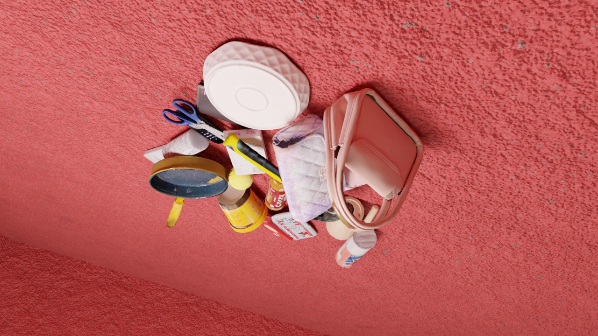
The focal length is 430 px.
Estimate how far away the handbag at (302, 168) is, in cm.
85.3
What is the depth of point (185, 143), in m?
1.026
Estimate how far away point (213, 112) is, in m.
0.890
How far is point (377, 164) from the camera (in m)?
0.700
